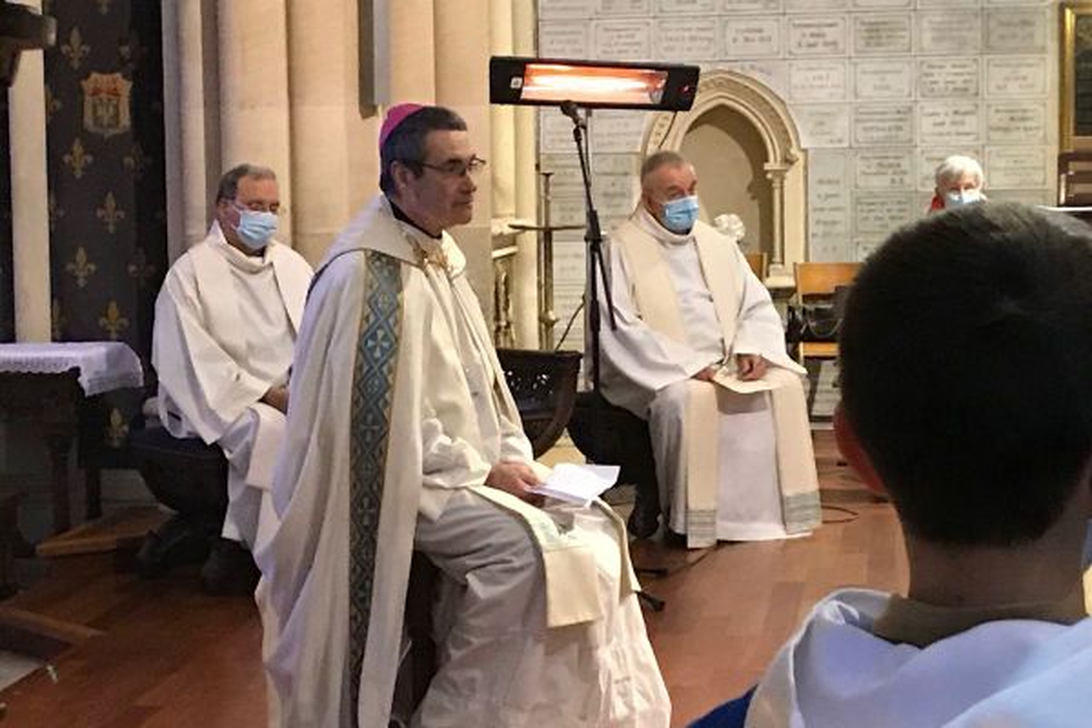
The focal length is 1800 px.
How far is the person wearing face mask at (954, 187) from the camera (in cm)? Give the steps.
Endpoints: (957, 154), (957, 206)
Physical size ~ 22.8 cm
Apparent size = 206 - 154 = 52 px
Depth = focal length * physical size / apparent size = 1800 * 22.8 / 52 = 789.2 cm
